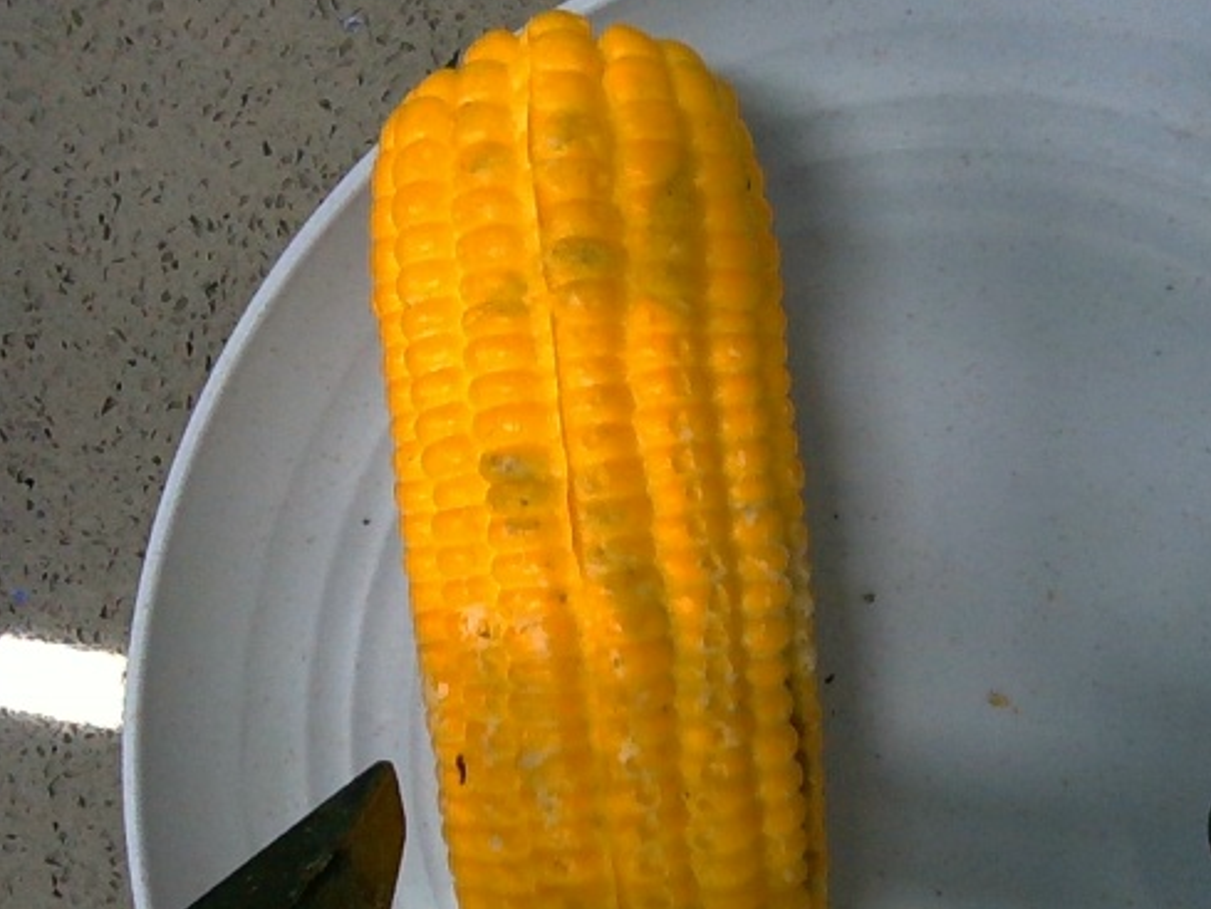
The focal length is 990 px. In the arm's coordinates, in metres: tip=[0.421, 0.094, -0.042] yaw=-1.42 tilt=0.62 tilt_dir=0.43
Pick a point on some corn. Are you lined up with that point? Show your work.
Corn: pixel (595, 583)
Going straight down, the gripper lands at: (792, 778)
Offset right in the image ≈ -0.019 m
Offset up in the image ≈ 0.021 m
Image right, in the arm's axes = (cos(yaw), sin(yaw)) = (cos(-1.42), sin(-1.42)) = (0.150, -0.989)
Image up, in the arm's axes = (-sin(yaw), cos(yaw)) = (0.989, 0.150)
Move = offset right × image right + offset up × image up = -0.019 × (0.150, -0.989) + 0.021 × (0.989, 0.150) = (0.018, 0.022) m
Goal = tip + move = (0.421, 0.094) + (0.018, 0.022) = (0.439, 0.116) m
Length of the move = √(0.018² + 0.022²) = 0.028 m
Lined up (within 0.02 m)? 0.028 ≥ 0.02, so no
